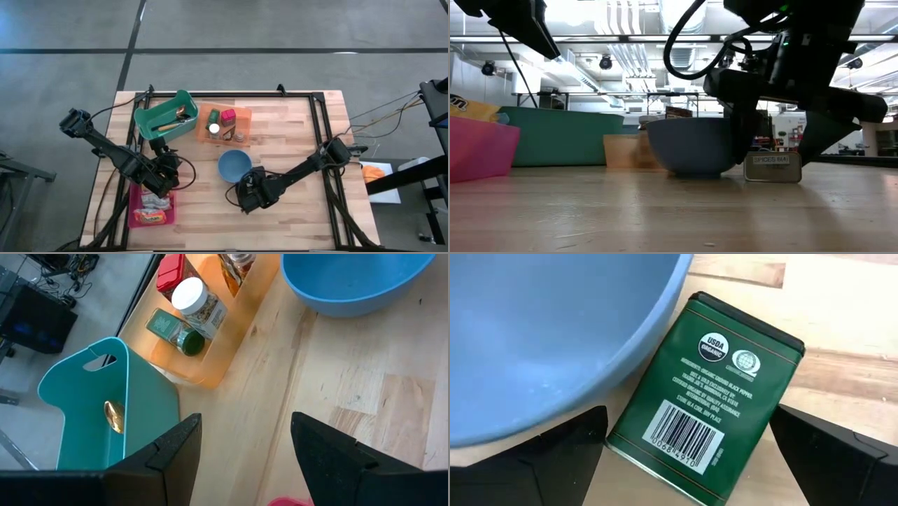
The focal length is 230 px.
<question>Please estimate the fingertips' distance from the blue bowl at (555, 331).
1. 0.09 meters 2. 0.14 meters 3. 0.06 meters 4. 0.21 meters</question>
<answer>1</answer>
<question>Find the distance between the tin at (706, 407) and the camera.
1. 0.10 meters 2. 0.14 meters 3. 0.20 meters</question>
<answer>1</answer>
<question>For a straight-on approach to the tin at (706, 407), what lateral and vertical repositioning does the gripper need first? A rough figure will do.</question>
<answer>Right: 0.00 meters and up: 0.01 meters.</answer>
